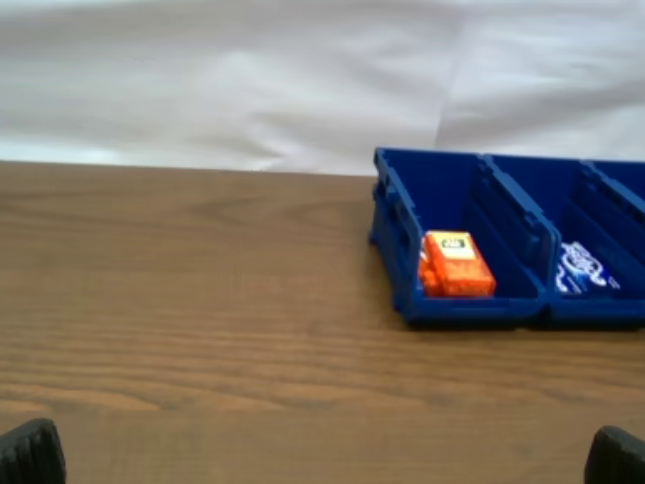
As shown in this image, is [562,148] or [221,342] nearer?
[221,342]

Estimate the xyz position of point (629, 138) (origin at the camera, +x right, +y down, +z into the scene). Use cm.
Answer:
(35.4, -12.0, 63.3)

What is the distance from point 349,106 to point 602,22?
26.9cm

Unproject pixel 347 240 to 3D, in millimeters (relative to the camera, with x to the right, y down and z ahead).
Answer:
(23, -1, 506)

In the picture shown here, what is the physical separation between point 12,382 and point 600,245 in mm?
457

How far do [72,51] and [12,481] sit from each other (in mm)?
551

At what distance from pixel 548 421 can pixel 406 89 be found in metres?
0.37

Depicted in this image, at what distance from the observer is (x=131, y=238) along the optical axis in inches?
18.58

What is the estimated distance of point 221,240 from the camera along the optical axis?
1.588 feet

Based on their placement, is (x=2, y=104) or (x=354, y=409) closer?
(x=354, y=409)

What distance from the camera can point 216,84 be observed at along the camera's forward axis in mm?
568

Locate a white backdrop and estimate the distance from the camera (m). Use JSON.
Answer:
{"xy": [294, 72], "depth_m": 0.567}

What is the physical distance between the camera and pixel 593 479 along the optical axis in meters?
0.09

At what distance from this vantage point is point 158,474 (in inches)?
10.87

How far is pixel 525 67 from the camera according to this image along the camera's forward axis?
0.58 m

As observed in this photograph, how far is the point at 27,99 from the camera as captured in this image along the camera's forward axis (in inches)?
22.15

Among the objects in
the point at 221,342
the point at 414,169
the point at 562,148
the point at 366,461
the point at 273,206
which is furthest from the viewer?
the point at 562,148

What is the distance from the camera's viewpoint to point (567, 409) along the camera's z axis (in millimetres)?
344
